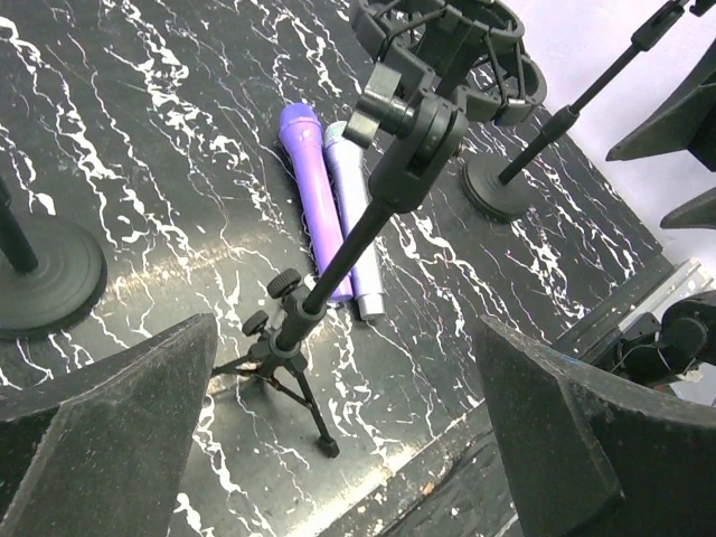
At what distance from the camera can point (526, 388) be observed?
10.7 cm

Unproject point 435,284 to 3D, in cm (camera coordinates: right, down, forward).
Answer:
(9.9, 1.4, 50.4)

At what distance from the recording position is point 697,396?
575 mm

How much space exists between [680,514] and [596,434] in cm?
1.7

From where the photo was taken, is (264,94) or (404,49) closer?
(404,49)

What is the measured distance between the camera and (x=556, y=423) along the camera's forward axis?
3.62 inches

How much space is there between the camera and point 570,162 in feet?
2.347

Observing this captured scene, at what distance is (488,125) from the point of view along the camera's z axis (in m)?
0.681

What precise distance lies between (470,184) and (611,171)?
321 millimetres

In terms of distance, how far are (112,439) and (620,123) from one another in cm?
83.7

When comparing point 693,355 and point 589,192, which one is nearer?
point 693,355

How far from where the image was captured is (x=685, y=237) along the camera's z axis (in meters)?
0.703

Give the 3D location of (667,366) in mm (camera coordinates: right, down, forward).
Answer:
(356, 106, 486)

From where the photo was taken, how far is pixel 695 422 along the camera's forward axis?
0.059 meters

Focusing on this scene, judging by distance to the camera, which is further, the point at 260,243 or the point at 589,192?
the point at 589,192

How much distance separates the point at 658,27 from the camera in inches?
15.61

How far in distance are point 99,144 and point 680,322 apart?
629mm

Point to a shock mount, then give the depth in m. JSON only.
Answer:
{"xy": [448, 46], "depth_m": 0.176}
